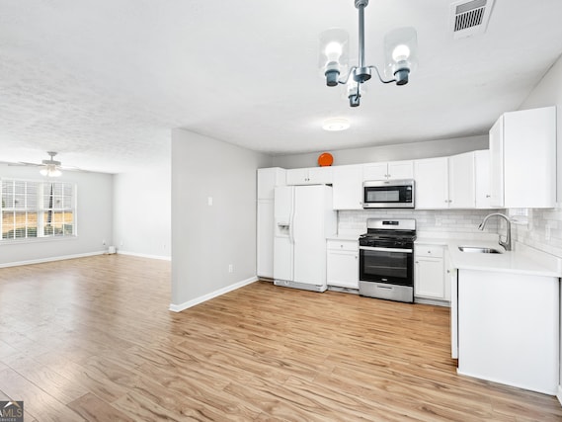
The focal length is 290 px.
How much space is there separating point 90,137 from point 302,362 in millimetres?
4333

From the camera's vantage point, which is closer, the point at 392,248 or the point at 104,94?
the point at 104,94

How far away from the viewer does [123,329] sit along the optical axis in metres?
3.24

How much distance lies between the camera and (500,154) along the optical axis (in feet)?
7.69

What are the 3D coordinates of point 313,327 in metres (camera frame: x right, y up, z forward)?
(0.37, -1.32, 3.30)

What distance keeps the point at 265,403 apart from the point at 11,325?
328cm

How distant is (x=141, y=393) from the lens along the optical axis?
2.10 meters

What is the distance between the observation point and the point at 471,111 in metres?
3.27

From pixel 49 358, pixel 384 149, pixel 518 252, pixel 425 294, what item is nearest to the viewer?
pixel 49 358

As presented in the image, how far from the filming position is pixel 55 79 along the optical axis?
239 centimetres

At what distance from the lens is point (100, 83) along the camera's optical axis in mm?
2491

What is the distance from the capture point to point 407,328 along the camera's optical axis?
129 inches

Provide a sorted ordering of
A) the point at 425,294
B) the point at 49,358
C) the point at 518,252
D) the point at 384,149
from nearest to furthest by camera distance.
the point at 49,358, the point at 518,252, the point at 425,294, the point at 384,149

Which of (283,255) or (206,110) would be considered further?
(283,255)

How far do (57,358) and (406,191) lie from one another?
15.0ft

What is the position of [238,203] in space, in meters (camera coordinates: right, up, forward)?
(-0.73, 0.13, 4.97)

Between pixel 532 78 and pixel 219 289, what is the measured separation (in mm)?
4354

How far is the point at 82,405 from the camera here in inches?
77.5

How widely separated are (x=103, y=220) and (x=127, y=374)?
7525 mm

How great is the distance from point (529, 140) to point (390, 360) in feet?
6.85

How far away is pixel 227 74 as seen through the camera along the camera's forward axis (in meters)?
2.34

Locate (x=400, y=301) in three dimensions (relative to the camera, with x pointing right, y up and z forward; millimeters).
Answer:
(1714, -1306, 4215)

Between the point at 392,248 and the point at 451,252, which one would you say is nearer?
the point at 451,252
